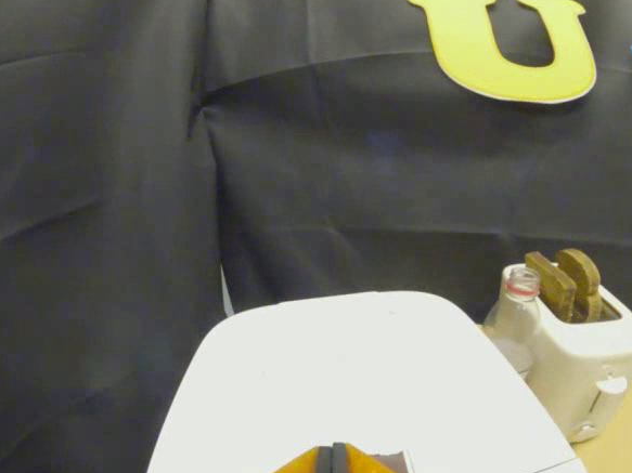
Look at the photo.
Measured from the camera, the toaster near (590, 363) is 237 millimeters away.
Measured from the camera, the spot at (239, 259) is 883 millimeters away.
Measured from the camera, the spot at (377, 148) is 651 millimeters away.
